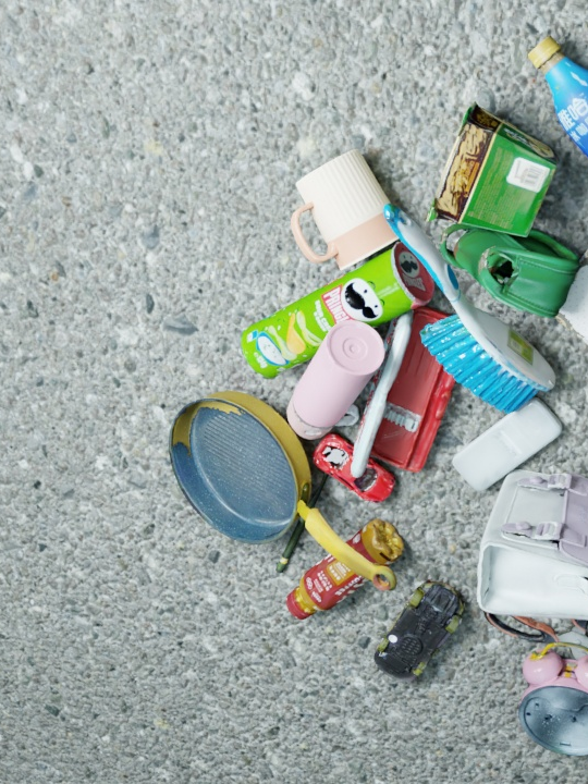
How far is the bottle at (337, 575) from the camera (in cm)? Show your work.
Edge pixels: (290, 613), (396, 530)
Physical span ≈ 17.1 cm
Apparent span = √((396 - 290)² + (613 - 530)²) = 135 px
Focal length ≈ 1000 px
Distance from the camera = focal length × physical span / apparent span = 1000 × 17.1 / 135 = 126.7 cm
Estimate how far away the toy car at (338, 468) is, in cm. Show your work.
Edge pixels: (318, 444), (390, 495)
Physical span ≈ 10.8 cm
Apparent span = √((390 - 318)² + (495 - 444)²) = 88 px
Distance from the camera = focal length × physical span / apparent span = 1000 × 10.8 / 88 = 122.7 cm
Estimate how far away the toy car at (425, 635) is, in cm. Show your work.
Edge pixels: (449, 585), (390, 675)
Physical span ≈ 13.7 cm
Apparent span = √((449 - 390)² + (675 - 585)²) = 108 px
Distance from the camera = focal length × physical span / apparent span = 1000 × 13.7 / 108 = 126.9 cm
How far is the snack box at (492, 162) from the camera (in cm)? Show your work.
Edge pixels: (473, 103), (430, 220)
Physical span ≈ 12.8 cm
Apparent span = √((473 - 430)² + (220 - 103)²) = 125 px
Distance from the camera = focal length × physical span / apparent span = 1000 × 12.8 / 125 = 102.4 cm
